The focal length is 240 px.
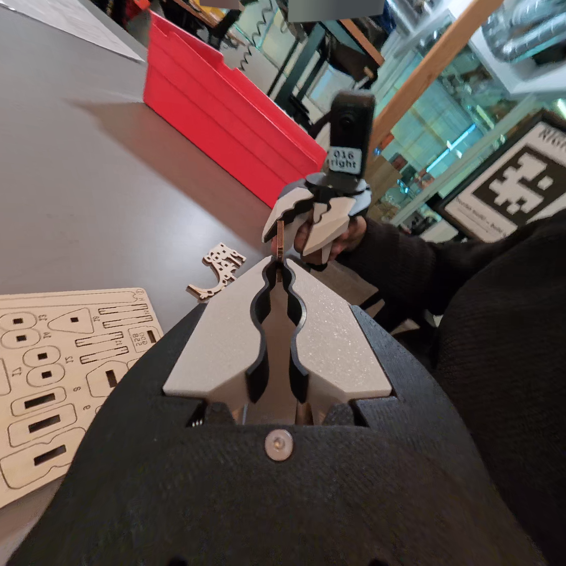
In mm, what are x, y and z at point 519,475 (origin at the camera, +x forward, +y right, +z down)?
(171, 171, 139)

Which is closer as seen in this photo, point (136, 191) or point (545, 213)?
point (136, 191)

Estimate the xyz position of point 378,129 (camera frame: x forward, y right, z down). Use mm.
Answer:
(2391, 957, -1548)

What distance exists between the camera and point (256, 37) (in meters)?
4.50

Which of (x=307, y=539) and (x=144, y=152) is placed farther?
(x=144, y=152)

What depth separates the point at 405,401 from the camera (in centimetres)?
6.2

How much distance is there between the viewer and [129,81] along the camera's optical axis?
381 mm

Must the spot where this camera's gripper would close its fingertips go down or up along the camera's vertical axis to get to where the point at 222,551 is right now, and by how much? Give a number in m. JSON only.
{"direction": "down", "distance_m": 0.057}

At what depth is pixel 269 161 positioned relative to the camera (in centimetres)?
36.0

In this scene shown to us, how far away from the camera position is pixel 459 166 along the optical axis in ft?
10.88

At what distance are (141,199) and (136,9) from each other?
3862 millimetres

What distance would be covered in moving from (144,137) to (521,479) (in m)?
0.50

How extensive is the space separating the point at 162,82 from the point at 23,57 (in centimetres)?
14.2

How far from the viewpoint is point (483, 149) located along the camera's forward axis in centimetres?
310.0

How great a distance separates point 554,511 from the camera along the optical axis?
156mm

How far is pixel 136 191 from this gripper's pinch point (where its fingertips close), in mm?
182

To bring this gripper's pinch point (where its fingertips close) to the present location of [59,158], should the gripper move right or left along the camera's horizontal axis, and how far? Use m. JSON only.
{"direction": "left", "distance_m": 0.190}

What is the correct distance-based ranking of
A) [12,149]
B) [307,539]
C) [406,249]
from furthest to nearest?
[406,249]
[12,149]
[307,539]

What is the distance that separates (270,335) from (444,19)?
15.928 feet

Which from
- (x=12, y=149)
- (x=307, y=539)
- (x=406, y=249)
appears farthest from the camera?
(x=406, y=249)

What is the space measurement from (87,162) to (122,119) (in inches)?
4.99

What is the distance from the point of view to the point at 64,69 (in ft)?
0.95

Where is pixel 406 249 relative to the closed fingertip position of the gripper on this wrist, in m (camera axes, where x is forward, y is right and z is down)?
(0.219, 0.192, -0.038)

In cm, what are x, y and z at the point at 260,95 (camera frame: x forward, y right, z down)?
(48.4, -4.5, -38.2)

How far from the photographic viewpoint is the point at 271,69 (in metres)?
4.81

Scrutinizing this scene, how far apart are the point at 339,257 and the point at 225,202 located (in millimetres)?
192

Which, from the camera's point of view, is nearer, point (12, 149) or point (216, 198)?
point (12, 149)
